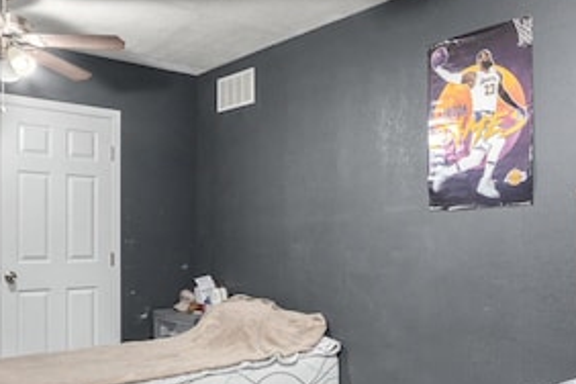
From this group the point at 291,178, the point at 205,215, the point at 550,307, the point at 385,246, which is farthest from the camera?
the point at 205,215

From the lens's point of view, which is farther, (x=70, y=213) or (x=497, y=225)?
(x=70, y=213)

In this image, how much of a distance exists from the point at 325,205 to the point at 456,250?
0.96 metres

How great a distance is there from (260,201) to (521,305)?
199 cm

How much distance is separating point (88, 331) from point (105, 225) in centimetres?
78

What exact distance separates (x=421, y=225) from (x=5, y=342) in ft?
9.06

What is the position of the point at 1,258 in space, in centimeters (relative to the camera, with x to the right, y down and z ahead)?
(-187, 44, 379)

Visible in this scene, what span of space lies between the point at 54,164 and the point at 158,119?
88 centimetres

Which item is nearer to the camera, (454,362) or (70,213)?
(454,362)

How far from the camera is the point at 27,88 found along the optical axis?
3995 mm

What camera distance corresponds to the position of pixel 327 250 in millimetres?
3604

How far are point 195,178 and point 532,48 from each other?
281 centimetres

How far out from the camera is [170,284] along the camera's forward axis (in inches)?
179

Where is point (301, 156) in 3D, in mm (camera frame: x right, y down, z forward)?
(85, -218, 3818)

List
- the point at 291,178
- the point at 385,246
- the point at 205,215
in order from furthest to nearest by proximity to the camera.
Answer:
1. the point at 205,215
2. the point at 291,178
3. the point at 385,246

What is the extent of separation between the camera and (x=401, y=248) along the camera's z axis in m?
3.19

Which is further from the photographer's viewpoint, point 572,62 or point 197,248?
point 197,248

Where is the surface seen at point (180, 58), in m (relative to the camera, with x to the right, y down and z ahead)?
(-0.79, -0.97, 4.41)

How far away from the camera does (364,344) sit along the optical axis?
3336 millimetres

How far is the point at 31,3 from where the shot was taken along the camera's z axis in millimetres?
3383

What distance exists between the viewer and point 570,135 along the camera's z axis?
2.57m

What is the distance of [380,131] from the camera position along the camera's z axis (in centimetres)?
335

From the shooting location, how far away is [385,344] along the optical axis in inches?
127
